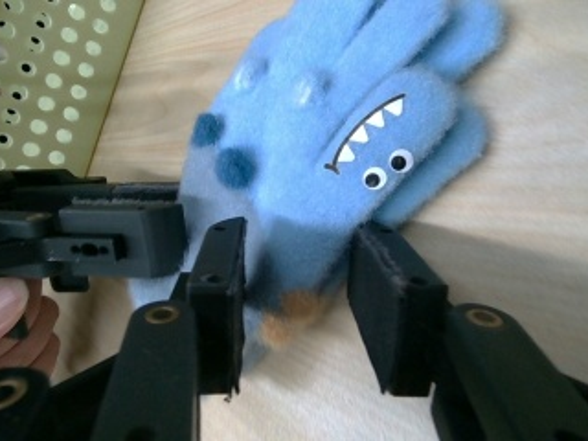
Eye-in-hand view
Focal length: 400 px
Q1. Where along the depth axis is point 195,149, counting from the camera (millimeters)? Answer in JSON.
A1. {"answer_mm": 138}

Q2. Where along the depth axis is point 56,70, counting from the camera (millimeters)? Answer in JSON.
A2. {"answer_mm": 233}

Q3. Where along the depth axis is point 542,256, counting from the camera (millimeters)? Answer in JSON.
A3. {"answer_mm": 88}

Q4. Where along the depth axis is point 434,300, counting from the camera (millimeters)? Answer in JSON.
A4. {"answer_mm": 69}

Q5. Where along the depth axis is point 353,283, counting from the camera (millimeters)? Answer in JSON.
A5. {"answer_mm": 91}

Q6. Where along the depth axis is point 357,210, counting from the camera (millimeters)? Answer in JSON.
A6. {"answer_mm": 98}

